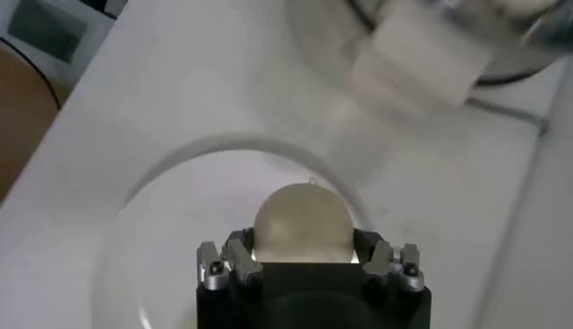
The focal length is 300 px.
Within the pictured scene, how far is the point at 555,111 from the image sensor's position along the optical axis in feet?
1.510

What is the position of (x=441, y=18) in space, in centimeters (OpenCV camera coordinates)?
(10.2, -10.0, 19.7)

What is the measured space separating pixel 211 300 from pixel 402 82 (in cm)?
19.0

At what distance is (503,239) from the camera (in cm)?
43.8

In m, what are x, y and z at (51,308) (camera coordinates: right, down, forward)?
(-0.256, 0.152, 0.317)

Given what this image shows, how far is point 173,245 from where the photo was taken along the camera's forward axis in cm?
34.0

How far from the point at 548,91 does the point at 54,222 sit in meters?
0.703

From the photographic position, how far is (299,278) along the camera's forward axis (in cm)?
15.5

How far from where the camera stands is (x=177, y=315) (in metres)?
0.339

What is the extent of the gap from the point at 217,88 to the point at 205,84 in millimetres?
15

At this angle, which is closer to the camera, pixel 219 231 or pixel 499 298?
pixel 219 231

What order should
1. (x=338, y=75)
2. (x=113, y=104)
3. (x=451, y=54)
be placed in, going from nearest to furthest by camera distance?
1. (x=451, y=54)
2. (x=113, y=104)
3. (x=338, y=75)

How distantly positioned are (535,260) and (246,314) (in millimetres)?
440

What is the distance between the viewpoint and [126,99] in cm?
34.1

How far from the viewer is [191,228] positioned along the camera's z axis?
0.344 metres

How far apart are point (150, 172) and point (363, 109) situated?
0.280 m

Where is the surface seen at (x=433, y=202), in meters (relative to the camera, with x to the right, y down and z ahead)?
(0.204, 0.049, 0.419)

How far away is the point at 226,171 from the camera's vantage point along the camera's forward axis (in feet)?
1.134

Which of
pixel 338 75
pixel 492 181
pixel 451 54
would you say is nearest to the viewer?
pixel 451 54

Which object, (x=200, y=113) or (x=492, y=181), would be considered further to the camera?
(x=492, y=181)

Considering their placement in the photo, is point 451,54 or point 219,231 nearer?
point 451,54

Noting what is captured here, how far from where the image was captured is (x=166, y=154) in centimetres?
34.8

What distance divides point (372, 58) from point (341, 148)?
19.2 cm
